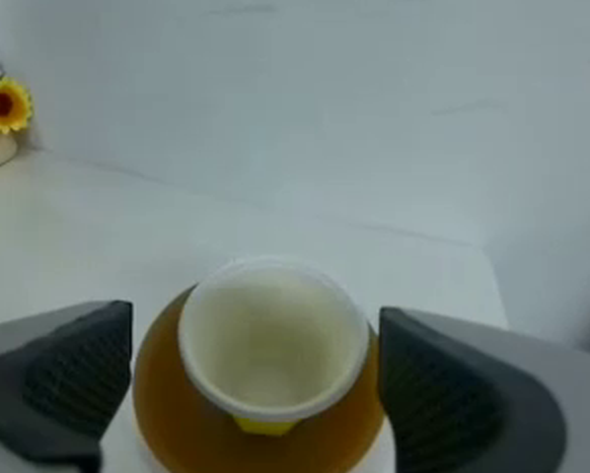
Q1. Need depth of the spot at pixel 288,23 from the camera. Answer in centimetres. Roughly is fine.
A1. 20cm

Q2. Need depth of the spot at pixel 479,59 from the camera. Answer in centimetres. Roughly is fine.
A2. 19cm

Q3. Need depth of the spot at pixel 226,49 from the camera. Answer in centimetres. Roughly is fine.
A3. 23cm

